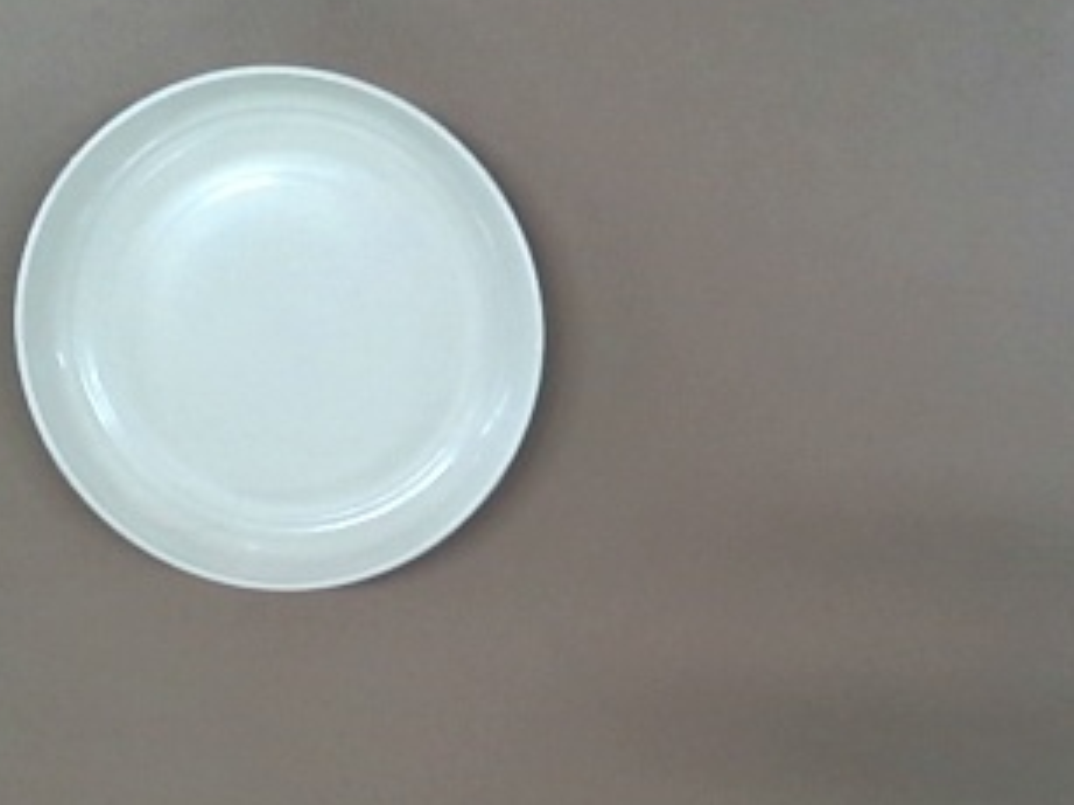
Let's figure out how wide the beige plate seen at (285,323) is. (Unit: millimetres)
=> 200 mm
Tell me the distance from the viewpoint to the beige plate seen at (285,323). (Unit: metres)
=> 0.531 m
